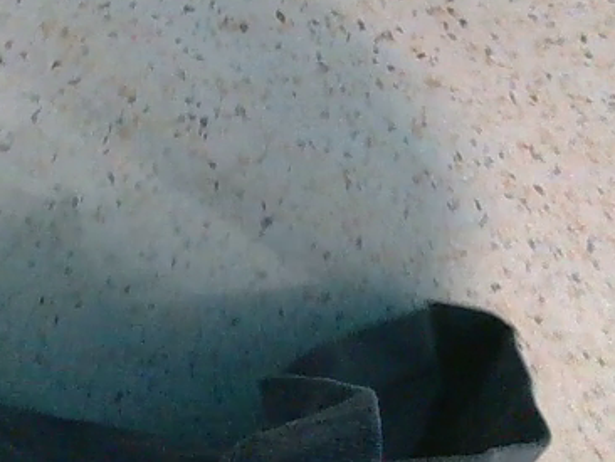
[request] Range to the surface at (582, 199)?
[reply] Roughly 262 millimetres.
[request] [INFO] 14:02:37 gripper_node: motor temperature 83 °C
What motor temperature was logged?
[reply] 83 °C
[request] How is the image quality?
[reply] Grainy and slightly blurry, with soft shadows.
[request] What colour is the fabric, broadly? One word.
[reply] Dark
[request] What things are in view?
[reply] A folded piece of dark fabric lies on a pale speckled surface.
